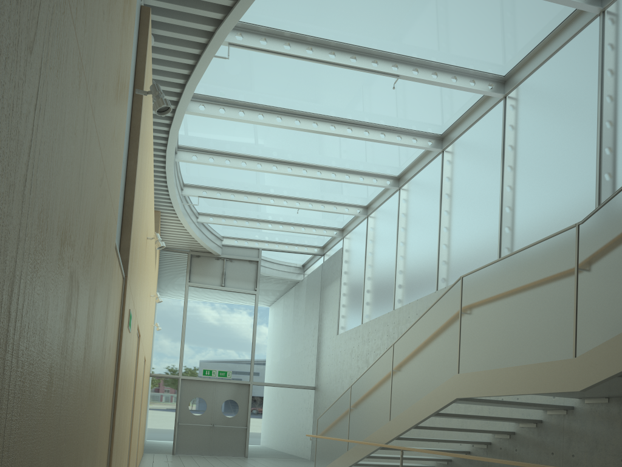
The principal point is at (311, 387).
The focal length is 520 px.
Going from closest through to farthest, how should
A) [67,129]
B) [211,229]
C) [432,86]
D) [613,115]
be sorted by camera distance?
[67,129], [613,115], [432,86], [211,229]

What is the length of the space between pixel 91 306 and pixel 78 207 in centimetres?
52

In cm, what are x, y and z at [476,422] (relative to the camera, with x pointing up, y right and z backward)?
(-50, 239, -745)

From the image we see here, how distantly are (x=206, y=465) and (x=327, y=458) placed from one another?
3.70 m

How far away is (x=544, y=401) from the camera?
20.2 feet

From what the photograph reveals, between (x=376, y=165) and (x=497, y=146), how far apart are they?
3.07 m

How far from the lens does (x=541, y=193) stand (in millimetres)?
6555

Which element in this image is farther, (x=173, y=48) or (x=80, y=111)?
(x=173, y=48)

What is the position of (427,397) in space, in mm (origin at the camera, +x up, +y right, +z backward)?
(-103, 1293, -5734)

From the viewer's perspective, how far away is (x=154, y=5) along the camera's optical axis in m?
5.36

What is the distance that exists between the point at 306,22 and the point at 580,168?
371cm

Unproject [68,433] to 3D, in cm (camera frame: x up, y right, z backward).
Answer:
(-15, -82, -174)

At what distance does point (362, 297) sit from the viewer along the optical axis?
12.2m

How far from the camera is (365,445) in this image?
7.30 meters

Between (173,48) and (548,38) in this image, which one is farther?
(548,38)

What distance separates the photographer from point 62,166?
4.35ft

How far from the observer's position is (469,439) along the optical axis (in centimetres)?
758

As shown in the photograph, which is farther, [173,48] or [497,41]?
[497,41]

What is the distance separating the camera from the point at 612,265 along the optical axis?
3496 millimetres

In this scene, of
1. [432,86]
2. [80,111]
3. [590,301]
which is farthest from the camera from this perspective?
[432,86]

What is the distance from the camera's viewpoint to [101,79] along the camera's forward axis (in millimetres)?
1845

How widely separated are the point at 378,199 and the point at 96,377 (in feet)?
34.6

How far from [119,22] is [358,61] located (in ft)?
18.3
